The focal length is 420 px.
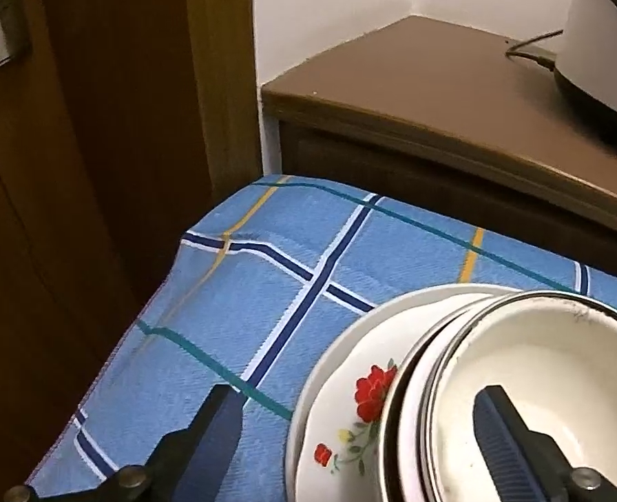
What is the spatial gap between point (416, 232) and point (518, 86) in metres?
0.239

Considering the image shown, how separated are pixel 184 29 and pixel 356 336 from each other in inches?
8.93

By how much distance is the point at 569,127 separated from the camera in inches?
12.50

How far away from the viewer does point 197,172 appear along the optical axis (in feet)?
1.114

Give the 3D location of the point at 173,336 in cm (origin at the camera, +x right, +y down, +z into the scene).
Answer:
(-7.5, 4.6, 22.2)

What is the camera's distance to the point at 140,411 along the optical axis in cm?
19.1

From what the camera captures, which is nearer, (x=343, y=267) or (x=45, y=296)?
(x=343, y=267)

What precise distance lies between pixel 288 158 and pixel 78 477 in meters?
0.317

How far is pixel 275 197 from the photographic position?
12.29 inches

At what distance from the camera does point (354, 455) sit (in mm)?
149

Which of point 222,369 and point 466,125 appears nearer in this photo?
point 222,369

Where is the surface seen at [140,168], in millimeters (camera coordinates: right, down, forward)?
(-161, -80, 380)

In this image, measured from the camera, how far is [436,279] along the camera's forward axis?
246mm

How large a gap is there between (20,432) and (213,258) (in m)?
0.406

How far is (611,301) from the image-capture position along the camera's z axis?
228mm

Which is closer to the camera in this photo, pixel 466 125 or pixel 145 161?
pixel 466 125

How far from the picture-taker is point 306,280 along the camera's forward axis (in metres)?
0.249

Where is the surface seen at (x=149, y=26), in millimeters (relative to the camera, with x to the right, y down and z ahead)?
(-119, -164, 265)

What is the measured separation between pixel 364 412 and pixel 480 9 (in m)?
0.625

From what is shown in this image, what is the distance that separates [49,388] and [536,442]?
1.848ft

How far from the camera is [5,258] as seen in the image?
0.369 metres

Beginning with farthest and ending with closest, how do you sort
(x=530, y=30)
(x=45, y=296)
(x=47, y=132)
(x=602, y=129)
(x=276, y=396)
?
(x=530, y=30) > (x=45, y=296) > (x=47, y=132) > (x=602, y=129) > (x=276, y=396)

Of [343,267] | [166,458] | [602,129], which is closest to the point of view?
[166,458]
